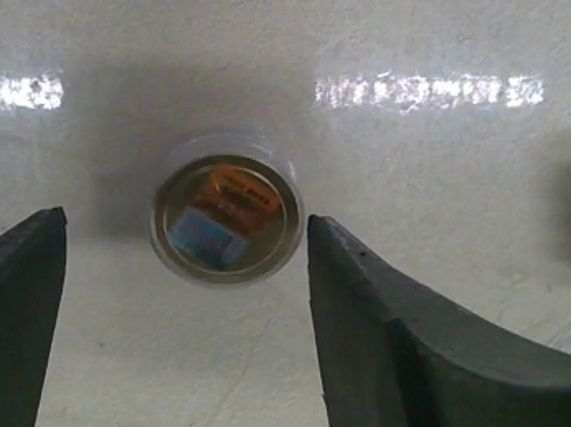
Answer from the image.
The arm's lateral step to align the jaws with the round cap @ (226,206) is 1.0cm right.
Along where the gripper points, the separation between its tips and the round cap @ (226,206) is 0.8cm.
